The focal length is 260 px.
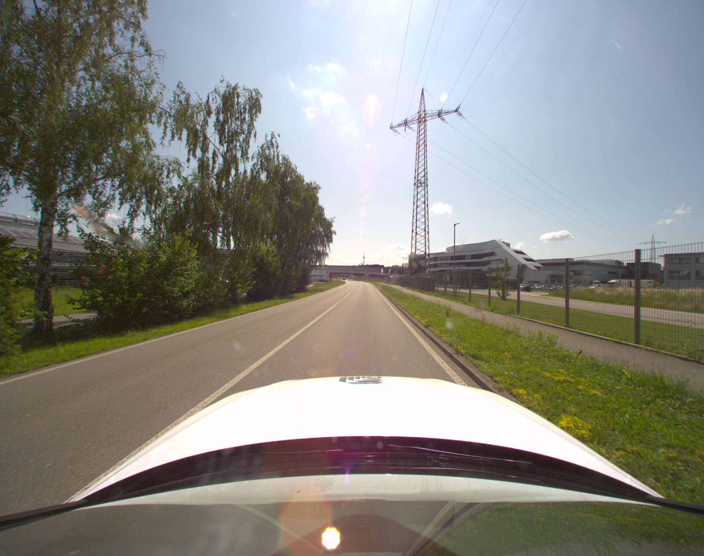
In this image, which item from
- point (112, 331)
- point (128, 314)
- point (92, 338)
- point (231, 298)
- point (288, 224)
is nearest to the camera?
point (92, 338)

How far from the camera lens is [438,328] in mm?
7076

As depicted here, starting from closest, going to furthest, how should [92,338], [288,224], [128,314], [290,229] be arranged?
[92,338] < [128,314] < [288,224] < [290,229]

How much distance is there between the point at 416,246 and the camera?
6475cm

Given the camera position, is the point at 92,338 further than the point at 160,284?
No

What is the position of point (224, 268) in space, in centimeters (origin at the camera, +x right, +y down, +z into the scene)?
(-707, -42, 1405)

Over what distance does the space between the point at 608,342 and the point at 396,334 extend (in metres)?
4.69

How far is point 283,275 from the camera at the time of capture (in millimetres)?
20913

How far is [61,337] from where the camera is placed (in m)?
7.42

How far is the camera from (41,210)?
792cm

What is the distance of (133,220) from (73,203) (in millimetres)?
1643

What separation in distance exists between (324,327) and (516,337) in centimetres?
512

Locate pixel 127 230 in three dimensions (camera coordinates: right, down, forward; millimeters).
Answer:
(-7772, -1545, 8927)

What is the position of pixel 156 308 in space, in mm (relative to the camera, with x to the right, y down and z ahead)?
(-6956, 1092, 9130)

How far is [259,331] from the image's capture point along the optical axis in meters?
7.73

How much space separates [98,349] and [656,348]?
11458mm

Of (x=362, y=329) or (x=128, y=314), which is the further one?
(x=128, y=314)

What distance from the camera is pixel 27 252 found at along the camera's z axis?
21.1ft

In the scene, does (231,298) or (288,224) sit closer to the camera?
(231,298)

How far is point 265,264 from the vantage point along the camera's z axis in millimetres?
19270

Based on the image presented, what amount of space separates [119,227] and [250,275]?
35.2 ft

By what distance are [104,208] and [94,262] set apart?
6.05 feet

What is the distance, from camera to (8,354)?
18.6ft
